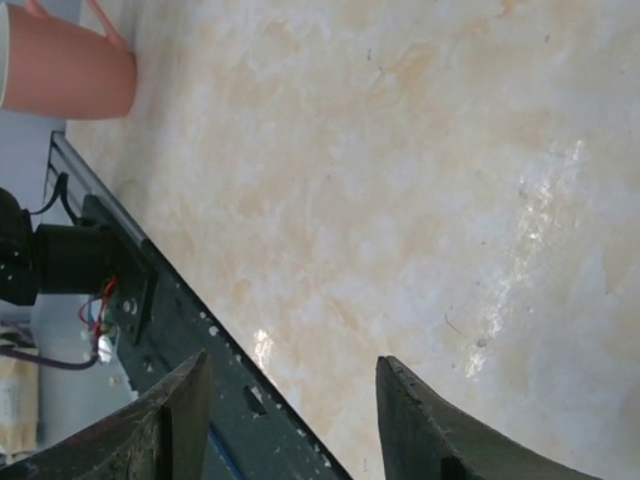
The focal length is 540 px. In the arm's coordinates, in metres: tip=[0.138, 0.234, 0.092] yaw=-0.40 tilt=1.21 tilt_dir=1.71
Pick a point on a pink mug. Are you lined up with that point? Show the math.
Pink mug: at (65, 69)
Going straight down, the gripper lands at: (478, 355)
Gap right in the picture ≈ -0.329 m
Gap up in the picture ≈ 0.211 m
Picture right, in the arm's axes = (cos(yaw), sin(yaw)) = (cos(-0.40), sin(-0.40)) = (0.921, -0.389)
Picture up, in the arm's axes = (-sin(yaw), cos(yaw)) = (0.389, 0.921)
Move = gap right × picture right + gap up × picture up = -0.329 × (0.921, -0.389) + 0.211 × (0.389, 0.921) = (-0.221, 0.322) m
Goal = tip + move = (0.138, 0.234) + (-0.221, 0.322) = (-0.083, 0.556) m
Distance to move = √((-0.221)² + 0.322²) = 0.391 m
Lined up (within 0.02 m)? 0.391 ≥ 0.02, so no
